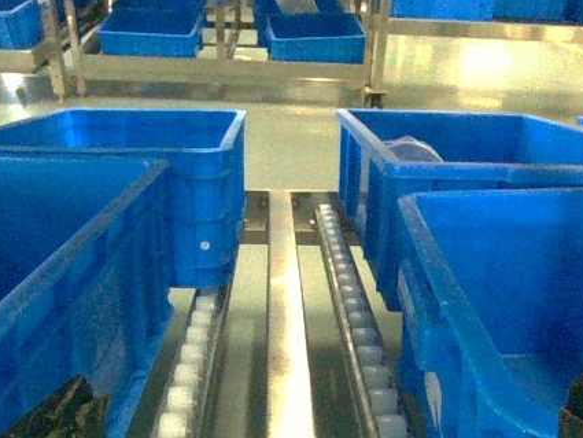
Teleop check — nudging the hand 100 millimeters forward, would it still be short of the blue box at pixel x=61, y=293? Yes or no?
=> Yes.
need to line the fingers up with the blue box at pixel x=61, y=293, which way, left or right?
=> Left.
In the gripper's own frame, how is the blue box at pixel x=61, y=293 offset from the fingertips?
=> 123 millimeters left, then 84 millimeters down, then 167 millimeters forward.
